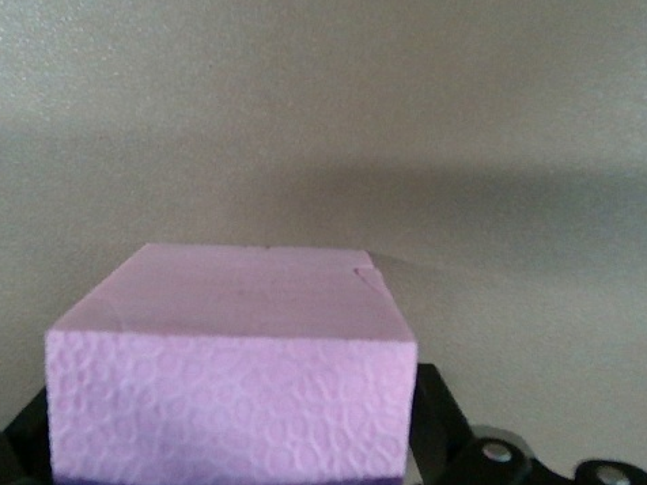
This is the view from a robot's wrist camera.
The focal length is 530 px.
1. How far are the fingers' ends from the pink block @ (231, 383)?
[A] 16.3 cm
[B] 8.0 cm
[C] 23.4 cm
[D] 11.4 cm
B
